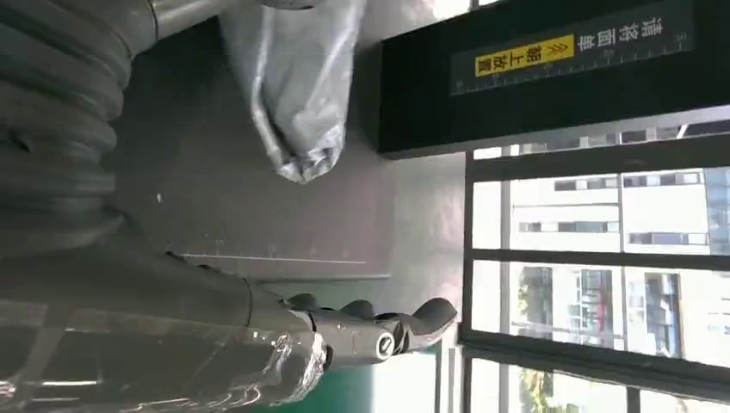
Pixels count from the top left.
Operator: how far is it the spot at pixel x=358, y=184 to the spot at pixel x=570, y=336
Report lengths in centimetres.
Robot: 223.2
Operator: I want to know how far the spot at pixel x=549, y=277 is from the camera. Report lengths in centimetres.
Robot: 224.4
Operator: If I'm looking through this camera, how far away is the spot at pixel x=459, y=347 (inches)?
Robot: 94.0
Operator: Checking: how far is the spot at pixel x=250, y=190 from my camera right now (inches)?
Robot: 10.9
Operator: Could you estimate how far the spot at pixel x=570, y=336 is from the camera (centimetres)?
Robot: 212.8
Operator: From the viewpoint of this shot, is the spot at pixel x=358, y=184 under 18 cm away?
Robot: no
